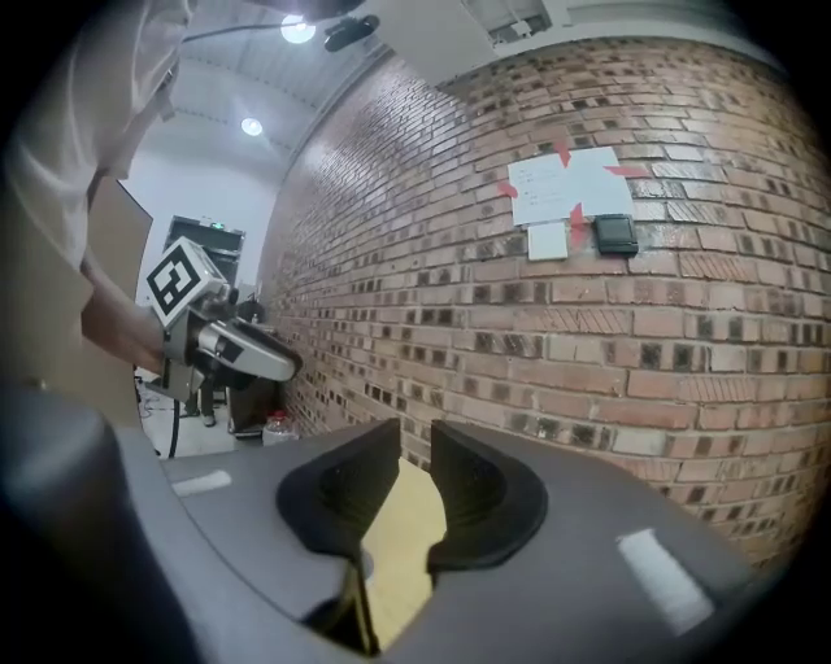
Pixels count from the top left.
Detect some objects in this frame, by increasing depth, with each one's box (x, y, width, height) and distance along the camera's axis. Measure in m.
white paper sheet: [527, 220, 40, 41], 0.385 m
white paper note: [508, 156, 66, 70], 0.389 m
clear plastic bottle: [262, 410, 37, 36], 1.115 m

